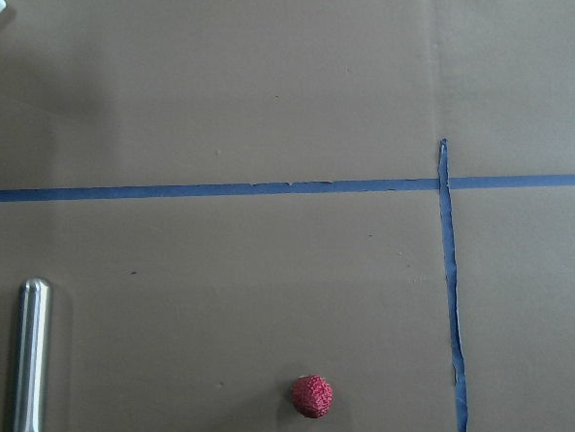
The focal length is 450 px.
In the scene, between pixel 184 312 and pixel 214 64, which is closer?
pixel 184 312

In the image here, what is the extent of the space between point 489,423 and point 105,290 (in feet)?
1.077

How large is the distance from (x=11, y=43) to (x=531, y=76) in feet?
1.499

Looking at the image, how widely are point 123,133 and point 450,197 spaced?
282 mm

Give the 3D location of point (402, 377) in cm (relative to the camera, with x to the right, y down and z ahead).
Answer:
(9.3, 13.0, 36.3)

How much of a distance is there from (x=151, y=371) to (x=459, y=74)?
14.28 inches

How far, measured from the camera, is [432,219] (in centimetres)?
38.3

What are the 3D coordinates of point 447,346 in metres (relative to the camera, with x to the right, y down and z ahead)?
(0.132, 0.107, 0.369)

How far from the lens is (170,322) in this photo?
361 mm

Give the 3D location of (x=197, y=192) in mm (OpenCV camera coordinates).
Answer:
(-75, -19, 377)

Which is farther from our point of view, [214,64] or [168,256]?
[214,64]

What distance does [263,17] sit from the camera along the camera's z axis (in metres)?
0.401

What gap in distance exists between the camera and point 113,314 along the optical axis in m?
0.360

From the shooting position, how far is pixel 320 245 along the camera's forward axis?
375 millimetres

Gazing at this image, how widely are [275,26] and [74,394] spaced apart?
347 millimetres

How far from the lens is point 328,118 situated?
391mm

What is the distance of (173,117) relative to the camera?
384mm

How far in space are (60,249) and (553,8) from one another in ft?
1.591

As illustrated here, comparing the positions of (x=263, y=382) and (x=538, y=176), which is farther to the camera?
(x=538, y=176)

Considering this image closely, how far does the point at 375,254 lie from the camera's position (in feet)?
1.235

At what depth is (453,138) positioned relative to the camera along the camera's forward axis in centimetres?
39.4
